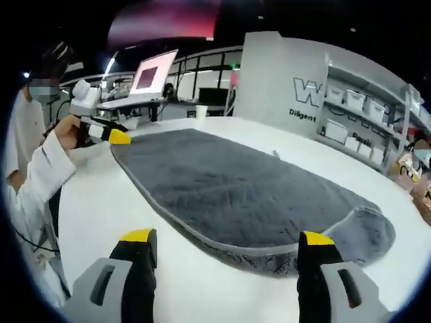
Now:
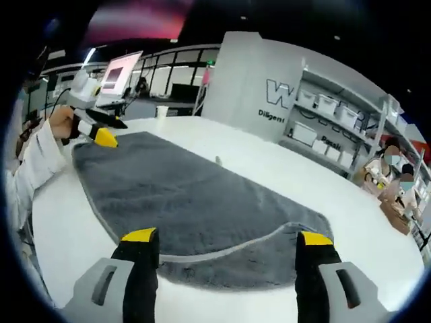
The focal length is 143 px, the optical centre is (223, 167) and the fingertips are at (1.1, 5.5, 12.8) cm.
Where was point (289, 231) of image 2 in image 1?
[358, 215]
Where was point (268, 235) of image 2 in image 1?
[344, 219]
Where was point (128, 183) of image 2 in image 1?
[192, 174]
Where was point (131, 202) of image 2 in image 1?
[206, 193]
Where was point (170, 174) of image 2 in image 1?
[238, 165]
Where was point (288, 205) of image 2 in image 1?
[348, 194]
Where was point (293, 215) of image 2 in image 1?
[355, 203]
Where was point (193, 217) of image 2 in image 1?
[276, 205]
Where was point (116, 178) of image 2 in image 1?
[176, 170]
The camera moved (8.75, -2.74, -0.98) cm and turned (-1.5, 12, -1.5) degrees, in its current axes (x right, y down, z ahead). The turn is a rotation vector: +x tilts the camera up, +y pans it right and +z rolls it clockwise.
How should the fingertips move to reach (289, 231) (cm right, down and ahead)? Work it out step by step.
In image 1: (358, 215)
Lens distortion: too large to triangulate
Estimated depth ≈ 23.6 cm
Right of the camera ≈ 12.8 cm
Down from the camera ≈ 12.2 cm
Offset = (right, down, depth) - fingertips = (12.8, 12.2, 23.6) - (1.1, 5.5, 12.8) = (11.7, 6.7, 10.8) cm
Between the fingers? no
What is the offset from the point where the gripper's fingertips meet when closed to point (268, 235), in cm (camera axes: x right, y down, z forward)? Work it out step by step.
In image 1: (344, 219)
Lens distortion: too large to triangulate
Estimated depth ≈ 21.9 cm
Right of the camera ≈ 7.8 cm
Down from the camera ≈ 11.8 cm
Offset = (right, down, depth) - fingertips = (7.8, 11.8, 21.9) - (1.1, 5.5, 12.8) = (6.7, 6.3, 9.1) cm
Between the fingers? no
